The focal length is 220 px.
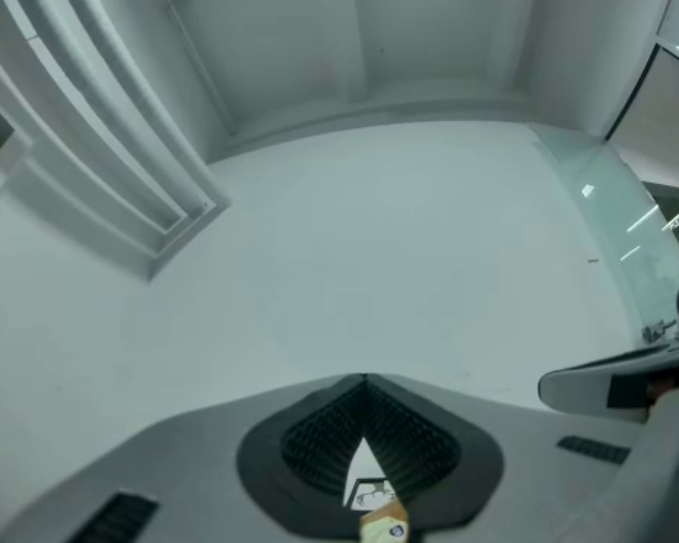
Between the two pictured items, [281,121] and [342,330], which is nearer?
[342,330]

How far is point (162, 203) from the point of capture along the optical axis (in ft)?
3.13

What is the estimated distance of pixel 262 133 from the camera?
4.944ft

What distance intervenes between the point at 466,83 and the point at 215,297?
2630 millimetres

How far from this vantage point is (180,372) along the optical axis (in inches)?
28.98

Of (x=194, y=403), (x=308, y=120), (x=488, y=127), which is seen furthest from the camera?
(x=308, y=120)

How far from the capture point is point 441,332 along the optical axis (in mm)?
670

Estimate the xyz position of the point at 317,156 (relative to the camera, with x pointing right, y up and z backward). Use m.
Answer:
(-0.126, 0.622, -1.119)

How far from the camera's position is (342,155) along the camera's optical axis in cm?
109.7

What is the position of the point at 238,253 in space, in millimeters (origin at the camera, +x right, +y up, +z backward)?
(-439, 78, -922)

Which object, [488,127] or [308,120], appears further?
[308,120]

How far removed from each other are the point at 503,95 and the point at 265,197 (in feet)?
7.71

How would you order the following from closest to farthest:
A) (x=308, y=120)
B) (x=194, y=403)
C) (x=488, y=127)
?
(x=194, y=403)
(x=488, y=127)
(x=308, y=120)

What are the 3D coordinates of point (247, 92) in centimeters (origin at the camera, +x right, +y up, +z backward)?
(-73.7, 137.4, -137.4)

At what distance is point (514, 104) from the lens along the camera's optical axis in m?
1.38

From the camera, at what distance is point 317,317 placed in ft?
2.49

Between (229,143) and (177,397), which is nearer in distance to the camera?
(177,397)

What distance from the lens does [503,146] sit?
1006 mm

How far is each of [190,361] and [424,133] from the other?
162.2 centimetres

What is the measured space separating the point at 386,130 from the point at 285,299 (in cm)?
111.0

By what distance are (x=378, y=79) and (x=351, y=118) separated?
0.55 metres

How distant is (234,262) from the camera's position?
0.91 metres

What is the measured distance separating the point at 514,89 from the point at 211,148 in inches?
112.02
